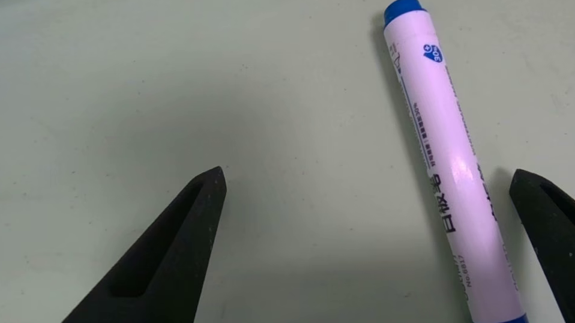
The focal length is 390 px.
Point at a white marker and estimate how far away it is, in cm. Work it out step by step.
Position in the image: (452, 170)
Edges: (438, 209), (488, 193)
Size in the image = √((488 - 438)² + (209 - 193)²) = 52 px
True size ≈ 1.6 cm
Distance from the camera = focal length × true size / size in the image = 390 × 1.6 / 52 = 12.0 cm
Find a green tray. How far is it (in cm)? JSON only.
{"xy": [133, 92], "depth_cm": 14.4}
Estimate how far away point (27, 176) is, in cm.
14.1
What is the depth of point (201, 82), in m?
0.143
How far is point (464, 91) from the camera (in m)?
0.137
